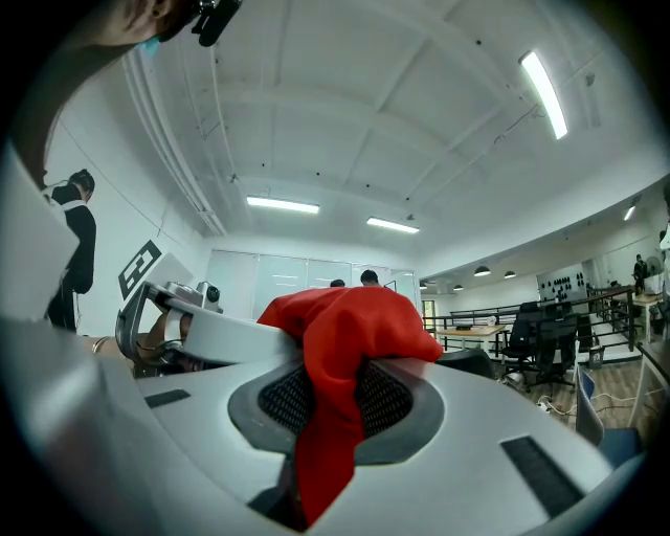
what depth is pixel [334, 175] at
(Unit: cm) 289 centimetres
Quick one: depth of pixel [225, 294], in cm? 291 centimetres
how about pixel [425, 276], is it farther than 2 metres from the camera yes
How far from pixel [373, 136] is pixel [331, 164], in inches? 36 inches
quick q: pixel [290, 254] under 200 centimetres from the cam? no
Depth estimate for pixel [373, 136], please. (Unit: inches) 83 inches
